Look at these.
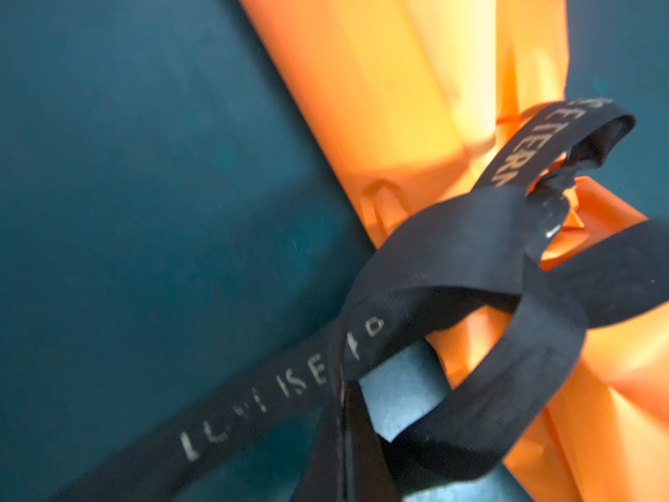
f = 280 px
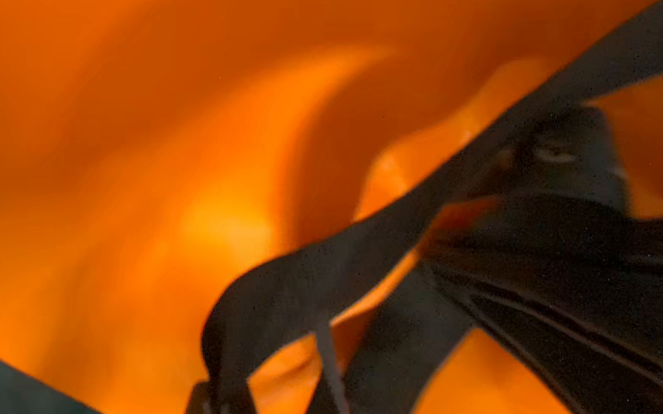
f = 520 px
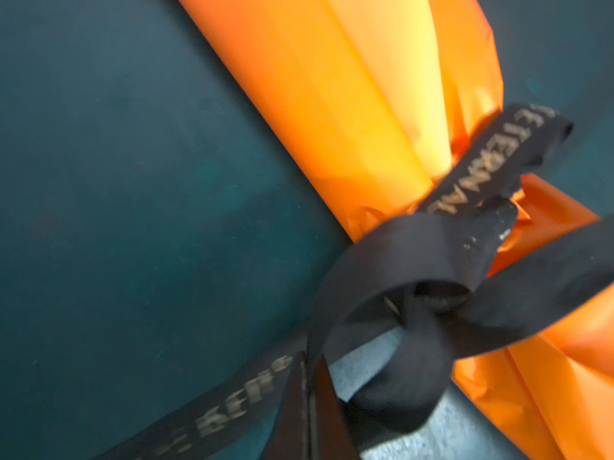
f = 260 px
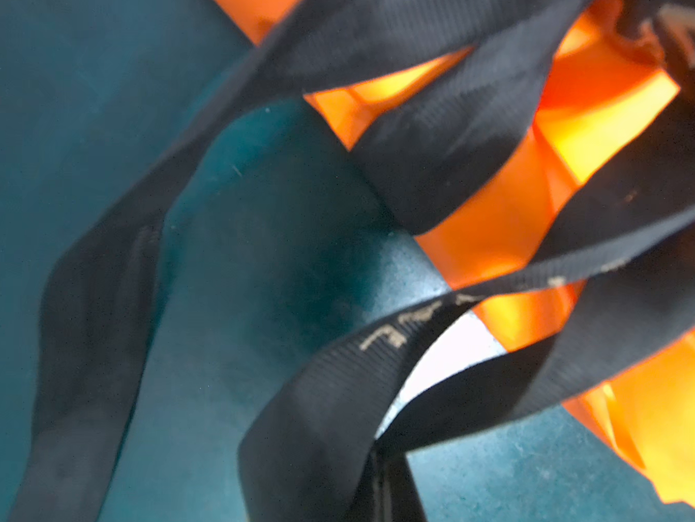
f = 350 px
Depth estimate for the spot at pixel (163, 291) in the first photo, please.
12 cm
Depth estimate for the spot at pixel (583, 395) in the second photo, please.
15 cm
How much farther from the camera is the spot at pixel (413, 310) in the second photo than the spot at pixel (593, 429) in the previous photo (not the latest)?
9 cm
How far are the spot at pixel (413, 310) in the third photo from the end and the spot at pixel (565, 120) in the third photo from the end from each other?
7 cm
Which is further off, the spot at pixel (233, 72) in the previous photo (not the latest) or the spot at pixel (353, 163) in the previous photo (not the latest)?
The spot at pixel (233, 72) in the previous photo (not the latest)
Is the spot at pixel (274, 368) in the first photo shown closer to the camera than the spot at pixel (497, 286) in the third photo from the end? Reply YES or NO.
YES
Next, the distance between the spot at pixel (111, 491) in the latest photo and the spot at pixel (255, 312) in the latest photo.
7 cm
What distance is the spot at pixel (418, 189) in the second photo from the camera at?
14 cm
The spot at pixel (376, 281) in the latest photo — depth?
11 cm
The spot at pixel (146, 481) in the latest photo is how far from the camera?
12 cm
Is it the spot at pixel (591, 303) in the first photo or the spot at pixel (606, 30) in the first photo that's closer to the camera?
The spot at pixel (591, 303) in the first photo
